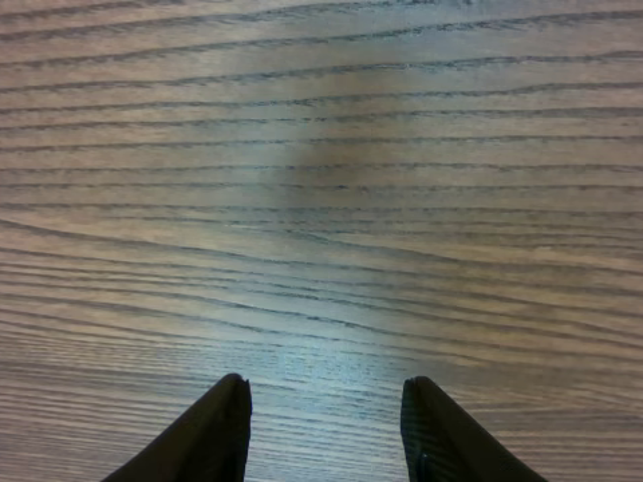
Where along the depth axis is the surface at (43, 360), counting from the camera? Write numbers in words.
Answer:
one hundred ninety-seven millimetres
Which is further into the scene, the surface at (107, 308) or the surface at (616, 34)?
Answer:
the surface at (107, 308)
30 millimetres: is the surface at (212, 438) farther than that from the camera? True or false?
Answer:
true
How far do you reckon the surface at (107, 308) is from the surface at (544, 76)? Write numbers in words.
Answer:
one hundred ninety-one millimetres
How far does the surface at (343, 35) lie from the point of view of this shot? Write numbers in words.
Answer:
one hundred forty-five millimetres
